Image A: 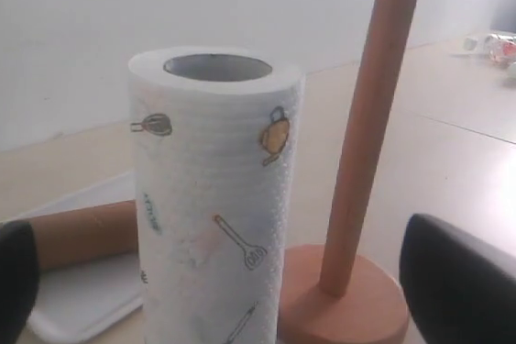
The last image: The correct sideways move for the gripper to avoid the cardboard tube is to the right.
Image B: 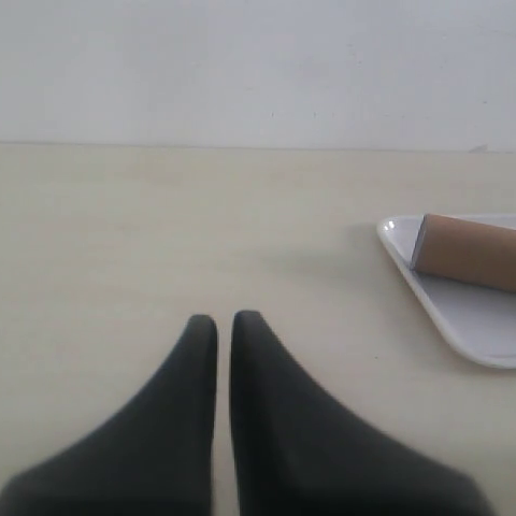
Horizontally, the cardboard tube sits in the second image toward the right.
